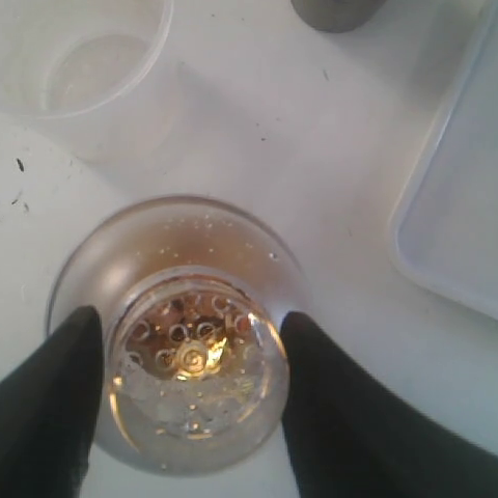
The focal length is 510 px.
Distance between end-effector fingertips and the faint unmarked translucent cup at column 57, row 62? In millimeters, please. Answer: 264 mm
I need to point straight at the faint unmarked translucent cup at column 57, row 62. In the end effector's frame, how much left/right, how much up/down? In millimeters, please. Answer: Left: 81 mm and up: 56 mm
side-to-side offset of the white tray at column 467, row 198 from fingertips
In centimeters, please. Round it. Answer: Right: 17 cm
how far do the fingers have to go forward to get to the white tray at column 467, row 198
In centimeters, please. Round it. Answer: 19 cm
